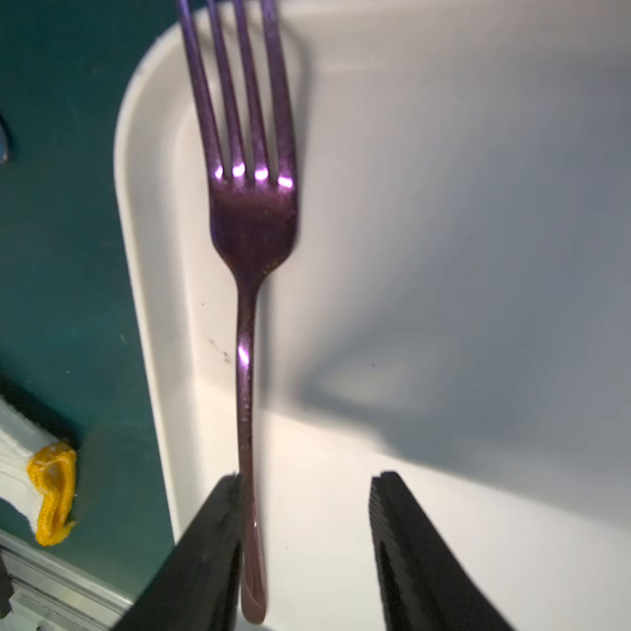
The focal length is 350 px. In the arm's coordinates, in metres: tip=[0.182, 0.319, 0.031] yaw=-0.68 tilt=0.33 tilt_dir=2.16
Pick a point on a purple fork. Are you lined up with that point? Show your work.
Purple fork: at (254, 195)
Going straight down, the gripper lands at: (337, 449)
Gap right in the image ≈ -0.022 m
Gap up in the image ≈ 0.073 m
Image right, in the arm's axes = (cos(yaw), sin(yaw)) = (cos(-0.68), sin(-0.68)) = (0.778, -0.629)
Image up, in the arm's axes = (-sin(yaw), cos(yaw)) = (0.629, 0.778)
Move = gap right · image right + gap up · image up = -0.022 · (0.778, -0.629) + 0.073 · (0.629, 0.778) = (0.029, 0.071) m
New position = tip + move = (0.182, 0.319) + (0.029, 0.071) = (0.211, 0.390) m
Distance to move = √(0.029² + 0.071²) = 0.077 m
Lined up (within 0.02 m)? 0.077 ≥ 0.02, so no
